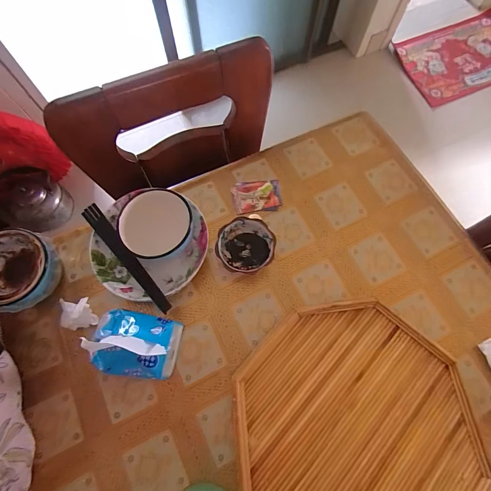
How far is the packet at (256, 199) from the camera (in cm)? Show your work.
Edges: (233, 199), (280, 193)
Real size ≈ 9.5 cm
Apparent size = √((280 - 233)² + (199 - 193)²) = 47 px
Focal length ≈ 300 px
Depth = focal length · real size / apparent size = 300 · 9.5 / 47 = 60.6 cm
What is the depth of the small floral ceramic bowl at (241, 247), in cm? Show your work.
Edges: (215, 244), (276, 244)
Real size ≈ 11.0 cm
Apparent size = 276 - 215 = 61 px
Depth = focal length · real size / apparent size = 300 · 11.0 / 61 = 54.1 cm
